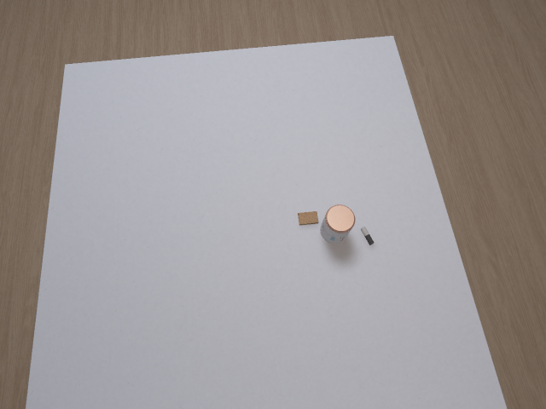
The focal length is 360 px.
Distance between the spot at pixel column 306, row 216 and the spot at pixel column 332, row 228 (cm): 13
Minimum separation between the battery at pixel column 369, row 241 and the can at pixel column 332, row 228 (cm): 4
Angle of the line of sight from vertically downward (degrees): 21
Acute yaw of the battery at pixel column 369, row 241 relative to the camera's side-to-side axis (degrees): 65
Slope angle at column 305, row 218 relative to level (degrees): 1
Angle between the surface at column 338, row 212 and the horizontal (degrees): 0
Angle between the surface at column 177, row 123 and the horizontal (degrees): 0
